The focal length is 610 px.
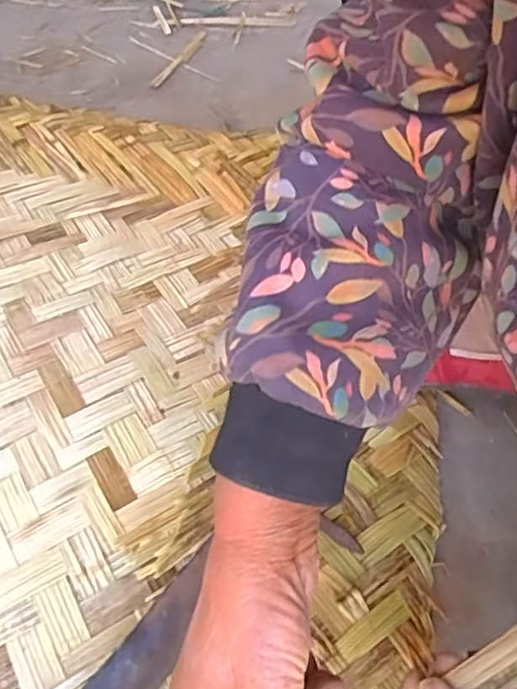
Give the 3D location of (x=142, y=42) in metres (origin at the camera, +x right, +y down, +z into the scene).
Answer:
(-0.182, -0.487, 0.993)

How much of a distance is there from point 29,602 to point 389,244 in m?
0.34

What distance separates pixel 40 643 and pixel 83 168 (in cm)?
52.3

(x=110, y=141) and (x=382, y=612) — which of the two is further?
(x=110, y=141)

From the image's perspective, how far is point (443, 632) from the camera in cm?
39.5

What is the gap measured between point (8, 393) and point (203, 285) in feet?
0.66

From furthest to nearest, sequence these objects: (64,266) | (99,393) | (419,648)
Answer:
(64,266), (99,393), (419,648)

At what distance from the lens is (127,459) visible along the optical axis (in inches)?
19.28

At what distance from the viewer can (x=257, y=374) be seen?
0.27m

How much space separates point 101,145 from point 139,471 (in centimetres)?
44.8

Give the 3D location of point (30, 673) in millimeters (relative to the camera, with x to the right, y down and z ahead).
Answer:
(-136, 201, 394)

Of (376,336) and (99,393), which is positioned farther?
(99,393)

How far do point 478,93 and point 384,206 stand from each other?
62mm

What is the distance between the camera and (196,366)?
1.801 feet

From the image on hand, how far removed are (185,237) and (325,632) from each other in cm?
42.8

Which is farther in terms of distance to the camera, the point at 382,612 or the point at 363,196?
the point at 382,612

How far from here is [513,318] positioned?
217 mm

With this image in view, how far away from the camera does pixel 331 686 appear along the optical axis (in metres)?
0.29

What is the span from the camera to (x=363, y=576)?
40.6 centimetres

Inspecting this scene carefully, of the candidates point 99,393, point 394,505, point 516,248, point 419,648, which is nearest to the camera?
point 516,248

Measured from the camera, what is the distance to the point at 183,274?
0.63 meters

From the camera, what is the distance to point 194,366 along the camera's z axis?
1.802 feet

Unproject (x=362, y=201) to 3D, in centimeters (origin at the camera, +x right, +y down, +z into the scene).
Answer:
(4.8, -6.5, 27.2)
